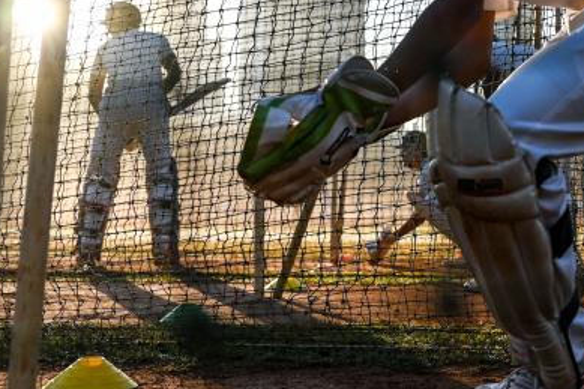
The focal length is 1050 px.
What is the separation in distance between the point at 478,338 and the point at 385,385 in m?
1.07

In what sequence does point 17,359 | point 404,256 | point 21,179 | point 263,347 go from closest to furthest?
point 17,359 < point 263,347 < point 21,179 < point 404,256

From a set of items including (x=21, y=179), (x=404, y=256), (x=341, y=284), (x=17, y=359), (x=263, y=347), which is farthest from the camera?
(x=404, y=256)

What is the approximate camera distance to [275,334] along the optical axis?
16.1 ft

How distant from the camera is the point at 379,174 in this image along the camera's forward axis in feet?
19.8

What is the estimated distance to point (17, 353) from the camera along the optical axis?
2.58 metres

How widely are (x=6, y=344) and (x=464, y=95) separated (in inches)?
105

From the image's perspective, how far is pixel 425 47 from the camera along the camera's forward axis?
264 cm

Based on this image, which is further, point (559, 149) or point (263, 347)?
point (263, 347)

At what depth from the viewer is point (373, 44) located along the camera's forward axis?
5.69 meters

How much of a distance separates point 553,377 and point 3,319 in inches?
131

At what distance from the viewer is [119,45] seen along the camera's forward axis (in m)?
8.03

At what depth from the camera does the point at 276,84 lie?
6378 mm

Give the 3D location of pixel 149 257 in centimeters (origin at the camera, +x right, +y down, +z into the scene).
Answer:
(-118, 51, 879)

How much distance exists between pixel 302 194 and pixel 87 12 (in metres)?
4.22

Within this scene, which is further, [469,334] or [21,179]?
[21,179]

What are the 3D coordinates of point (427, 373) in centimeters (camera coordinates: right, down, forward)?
(52, 68, 408)

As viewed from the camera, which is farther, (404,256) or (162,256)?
(404,256)

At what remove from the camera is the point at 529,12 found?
7757mm

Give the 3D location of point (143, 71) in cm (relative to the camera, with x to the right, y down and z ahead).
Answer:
(-115, -95, 810)

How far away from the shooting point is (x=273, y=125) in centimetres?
265

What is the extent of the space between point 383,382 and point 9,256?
563 cm

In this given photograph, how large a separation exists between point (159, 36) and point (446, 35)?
5.57 m
